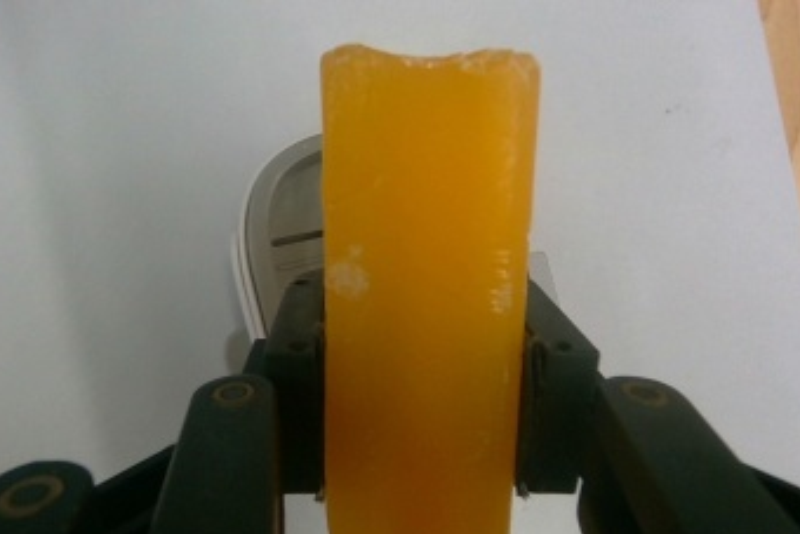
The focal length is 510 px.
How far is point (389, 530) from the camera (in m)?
0.077
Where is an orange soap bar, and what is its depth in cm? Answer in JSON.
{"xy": [429, 118], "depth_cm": 6.8}
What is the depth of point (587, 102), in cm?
22.0
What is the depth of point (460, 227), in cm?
7.0
